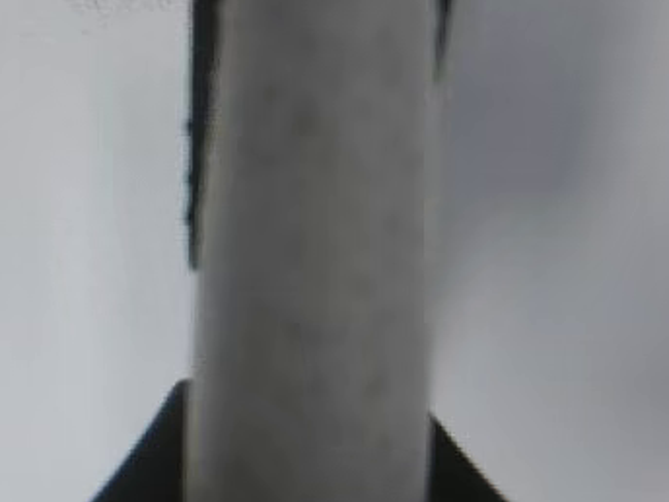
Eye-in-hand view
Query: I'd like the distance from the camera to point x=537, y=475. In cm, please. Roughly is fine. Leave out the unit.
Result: 26
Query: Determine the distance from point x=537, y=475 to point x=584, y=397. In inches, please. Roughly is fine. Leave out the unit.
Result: 1
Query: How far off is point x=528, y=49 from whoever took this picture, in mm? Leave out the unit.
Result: 203
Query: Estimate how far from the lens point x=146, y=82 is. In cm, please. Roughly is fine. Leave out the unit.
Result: 20
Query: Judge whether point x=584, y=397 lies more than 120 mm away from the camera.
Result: Yes.
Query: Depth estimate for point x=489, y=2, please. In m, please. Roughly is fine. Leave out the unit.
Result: 0.20
